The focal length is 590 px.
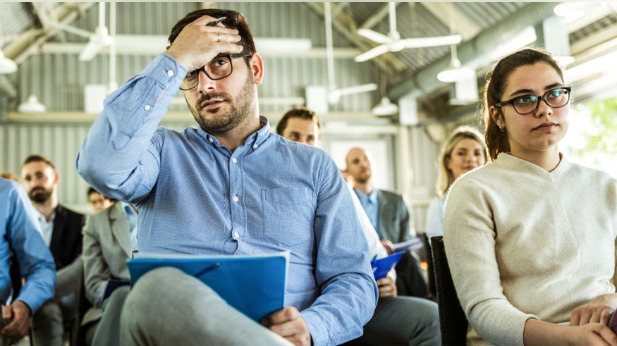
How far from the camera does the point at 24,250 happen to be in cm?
221

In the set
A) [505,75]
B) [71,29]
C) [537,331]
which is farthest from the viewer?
[71,29]

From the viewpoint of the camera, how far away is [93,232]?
315 centimetres

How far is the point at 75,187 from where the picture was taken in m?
11.4

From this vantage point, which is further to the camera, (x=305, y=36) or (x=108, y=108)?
(x=305, y=36)

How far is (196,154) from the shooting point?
1502 millimetres

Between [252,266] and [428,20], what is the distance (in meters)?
10.6

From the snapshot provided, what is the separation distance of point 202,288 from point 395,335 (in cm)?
137

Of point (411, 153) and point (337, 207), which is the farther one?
point (411, 153)

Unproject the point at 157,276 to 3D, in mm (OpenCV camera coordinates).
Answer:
(-257, 176, 1010)

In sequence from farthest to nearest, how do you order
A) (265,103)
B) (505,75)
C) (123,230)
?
(265,103), (123,230), (505,75)

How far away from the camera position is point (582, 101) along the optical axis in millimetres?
9053

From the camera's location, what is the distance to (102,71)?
11763 mm

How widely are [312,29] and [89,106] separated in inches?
194

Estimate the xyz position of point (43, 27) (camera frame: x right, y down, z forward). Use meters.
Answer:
(-5.03, -2.77, 11.28)

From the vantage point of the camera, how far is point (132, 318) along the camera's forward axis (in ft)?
3.32

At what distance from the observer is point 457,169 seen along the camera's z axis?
134 inches

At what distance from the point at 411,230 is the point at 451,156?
25.2 inches

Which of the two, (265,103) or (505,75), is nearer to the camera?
(505,75)

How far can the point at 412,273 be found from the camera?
9.33ft

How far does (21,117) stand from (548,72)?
37.8ft

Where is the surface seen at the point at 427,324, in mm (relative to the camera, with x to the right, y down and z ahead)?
(442, 563, 2206)

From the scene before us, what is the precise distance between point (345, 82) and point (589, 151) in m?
5.03
